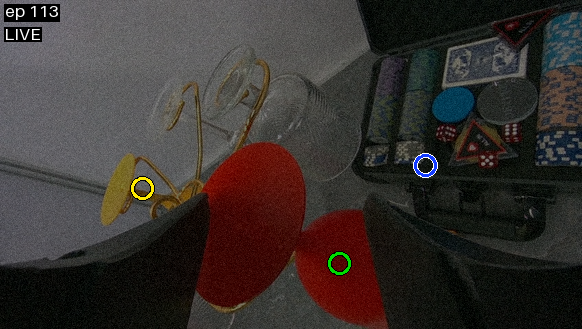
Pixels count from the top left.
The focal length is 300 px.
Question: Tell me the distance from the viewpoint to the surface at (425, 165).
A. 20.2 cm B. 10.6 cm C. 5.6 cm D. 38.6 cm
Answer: D. 38.6 cm

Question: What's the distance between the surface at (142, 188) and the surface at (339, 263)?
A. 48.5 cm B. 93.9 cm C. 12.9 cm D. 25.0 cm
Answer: B. 93.9 cm

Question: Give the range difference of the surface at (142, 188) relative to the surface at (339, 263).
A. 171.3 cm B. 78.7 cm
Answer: B. 78.7 cm

